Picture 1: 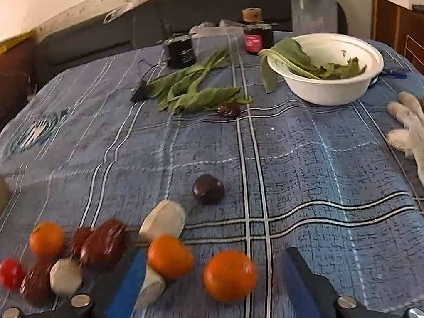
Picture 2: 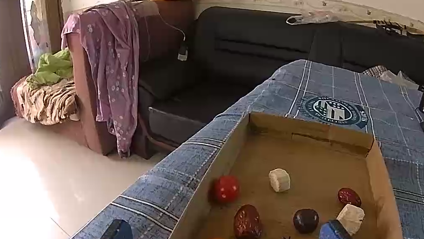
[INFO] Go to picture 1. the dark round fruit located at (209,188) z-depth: 8.2in.
